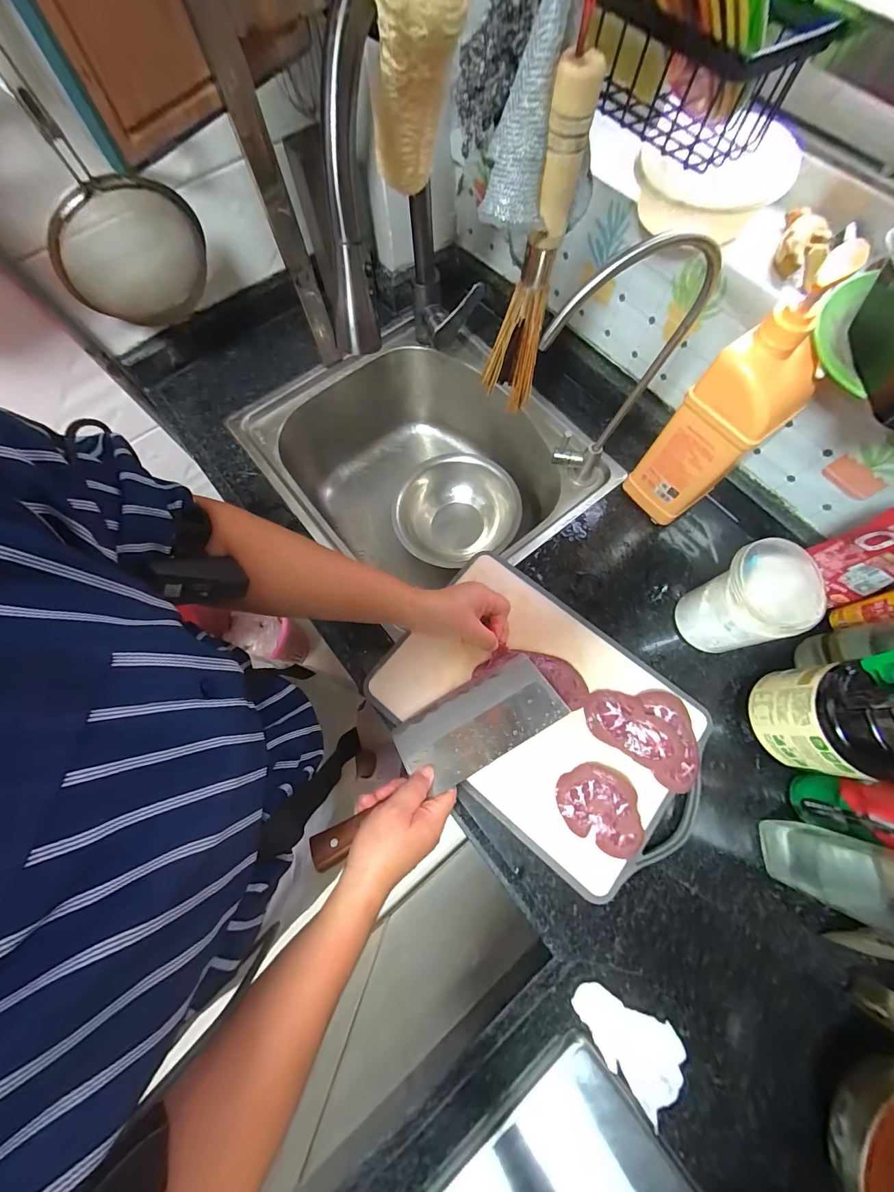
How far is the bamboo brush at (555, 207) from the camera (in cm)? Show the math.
Edges: (591, 48), (509, 406)
Real size across the view ≈ 33.4 cm
Size in the image = √((591 - 509)² + (406 - 48)²) = 367 px
Focal length ≈ 390 px
Distance = focal length × real size / size in the image = 390 × 33.4 / 367 = 35.5 cm
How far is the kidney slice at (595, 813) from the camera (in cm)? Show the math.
Edges: (602, 764), (603, 852)
Real size across the view ≈ 9.1 cm
Size in the image = √((603 - 602)² + (852 - 764)²) = 88 px
Distance = focal length × real size / size in the image = 390 × 9.1 / 88 = 40.3 cm
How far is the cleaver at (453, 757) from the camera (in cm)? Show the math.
Edges: (311, 843), (552, 687)
Real size across the view ≈ 29.8 cm
Size in the image = √((552 - 311)² + (843 - 687)²) = 287 px
Distance = focal length × real size / size in the image = 390 × 29.8 / 287 = 40.5 cm
